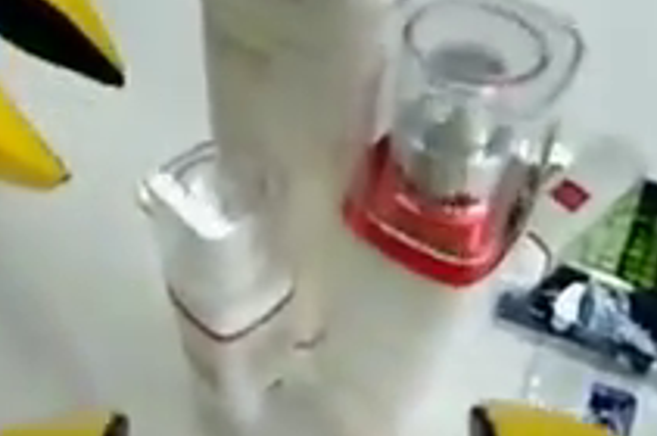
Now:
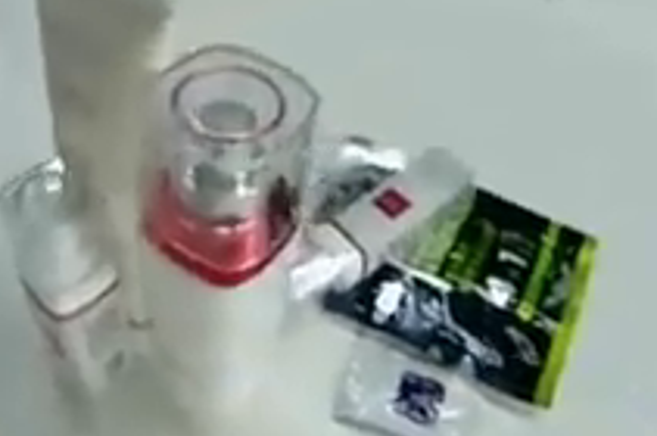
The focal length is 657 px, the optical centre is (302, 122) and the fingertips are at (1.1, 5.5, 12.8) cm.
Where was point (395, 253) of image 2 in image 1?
[571, 252]
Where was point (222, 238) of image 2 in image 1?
[453, 220]
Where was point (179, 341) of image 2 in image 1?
[364, 356]
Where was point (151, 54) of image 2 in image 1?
out of view
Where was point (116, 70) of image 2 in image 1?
[316, 11]
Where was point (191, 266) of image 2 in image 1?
[409, 258]
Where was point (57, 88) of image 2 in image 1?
[225, 49]
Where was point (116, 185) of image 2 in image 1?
[305, 165]
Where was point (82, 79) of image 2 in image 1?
[265, 30]
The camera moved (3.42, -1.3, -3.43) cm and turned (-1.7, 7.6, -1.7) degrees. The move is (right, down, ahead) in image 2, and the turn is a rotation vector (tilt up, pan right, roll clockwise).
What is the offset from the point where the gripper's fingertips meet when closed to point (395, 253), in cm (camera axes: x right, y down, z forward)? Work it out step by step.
Same point in image 1: (571, 252)
Lens distortion: too large to triangulate
Estimated depth ≈ 32.2 cm
Right of the camera ≈ 4.6 cm
Down from the camera ≈ 6.6 cm
From the fingertips = (right, down, depth) − fingertips = (4.6, 6.6, 32.2) − (1.1, 5.5, 12.8) = (3.5, 1.1, 19.4) cm
Between the fingers? no
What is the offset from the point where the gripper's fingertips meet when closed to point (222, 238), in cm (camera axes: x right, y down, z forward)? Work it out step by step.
Same point in image 1: (453, 220)
Lens distortion: small
Corrected for the turn = (453, 220) rotated by (1.7, -7.6, 1.7) degrees = (360, 201)
Parallax in x = 360 − 222 = 138 px
Pixels from centre = 360 − 302 = 58 px
Depth = (focal length × move right − pixels from centre × move ahead) / parallax = (657 × 3.42 − 58 × (-3.43)) / 138 = (2246.94 − (-198.94)) / 138 = 2445.88 / 138 = 17.7 cm
Right of the camera = (x − centre x) × depth / focal length = (222 − 302) × 17.7 / 657 = -2.2 cm
Down from the camera = (y − centre y) × depth / focal length = (238 − 122) × 17.7 / 657 = 3.1 cm
From the fingertips = (right, down, depth) − fingertips = (-2.2, 3.1, 17.7) − (1.1, 5.5, 12.8) = (-3.3, -2.4, 4.9) cm
Between the fingers? no
